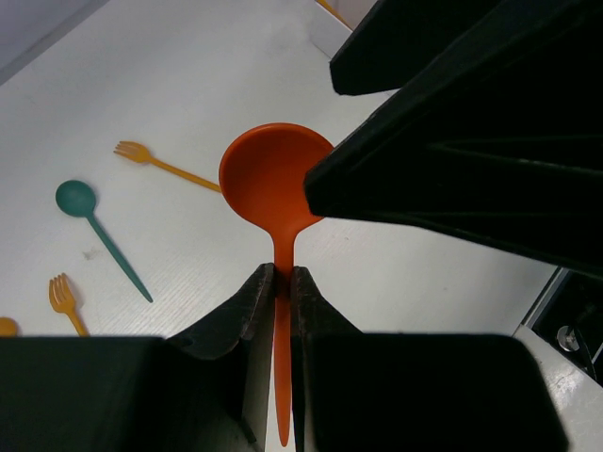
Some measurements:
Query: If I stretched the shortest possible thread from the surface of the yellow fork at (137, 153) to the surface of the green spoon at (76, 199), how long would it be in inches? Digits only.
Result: 2.1
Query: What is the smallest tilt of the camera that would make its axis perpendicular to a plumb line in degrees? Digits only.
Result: 75
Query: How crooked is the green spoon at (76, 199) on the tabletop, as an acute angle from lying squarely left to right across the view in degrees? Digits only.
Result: 46
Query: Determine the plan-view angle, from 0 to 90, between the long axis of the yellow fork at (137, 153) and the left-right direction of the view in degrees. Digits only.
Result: 26
